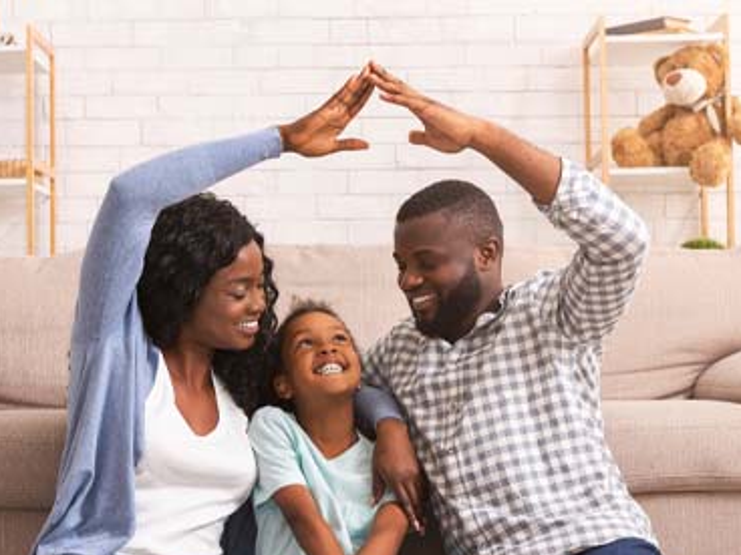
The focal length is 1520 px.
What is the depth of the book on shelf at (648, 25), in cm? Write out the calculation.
Endpoints: (605, 28), (692, 23)
Physical size ≈ 23.9 cm
Size in pixels = √((692 - 605)² + (28 - 23)²) = 87 px
Distance = focal length × physical size / size in pixels = 1520 × 23.9 / 87 = 417.6 cm
